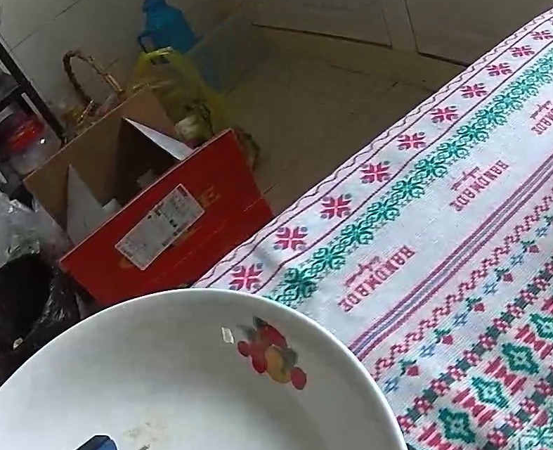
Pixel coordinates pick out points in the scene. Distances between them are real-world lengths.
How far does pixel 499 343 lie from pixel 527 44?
8.65 inches

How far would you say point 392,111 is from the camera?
1.25 m

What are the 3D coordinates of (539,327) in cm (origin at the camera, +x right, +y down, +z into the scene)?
(9.9, 3.4, 17.7)

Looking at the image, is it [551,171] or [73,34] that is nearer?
[551,171]

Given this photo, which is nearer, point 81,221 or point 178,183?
point 178,183

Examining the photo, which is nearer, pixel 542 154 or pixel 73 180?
pixel 542 154

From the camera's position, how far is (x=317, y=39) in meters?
1.46

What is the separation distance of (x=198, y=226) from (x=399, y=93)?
0.76 meters

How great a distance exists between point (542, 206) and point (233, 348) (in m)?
0.15

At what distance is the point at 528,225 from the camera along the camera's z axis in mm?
210

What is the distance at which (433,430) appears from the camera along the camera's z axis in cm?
16.5

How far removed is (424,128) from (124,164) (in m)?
0.81

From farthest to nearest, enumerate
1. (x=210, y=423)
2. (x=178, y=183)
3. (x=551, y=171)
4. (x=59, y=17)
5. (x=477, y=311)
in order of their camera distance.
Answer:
1. (x=59, y=17)
2. (x=178, y=183)
3. (x=551, y=171)
4. (x=477, y=311)
5. (x=210, y=423)

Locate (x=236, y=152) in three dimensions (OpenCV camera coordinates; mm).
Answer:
(-57, -107, 758)

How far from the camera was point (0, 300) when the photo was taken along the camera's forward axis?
2.925ft

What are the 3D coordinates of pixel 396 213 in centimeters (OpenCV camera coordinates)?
(5.4, -0.6, 23.5)

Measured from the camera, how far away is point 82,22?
4.848ft

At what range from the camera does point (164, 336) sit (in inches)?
6.93

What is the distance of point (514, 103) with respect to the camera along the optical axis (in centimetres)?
26.4

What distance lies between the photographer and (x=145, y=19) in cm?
145.3

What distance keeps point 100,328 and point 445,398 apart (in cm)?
12.6

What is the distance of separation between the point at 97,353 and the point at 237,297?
5.7cm

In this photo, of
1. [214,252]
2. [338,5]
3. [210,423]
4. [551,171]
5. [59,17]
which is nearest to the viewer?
[210,423]
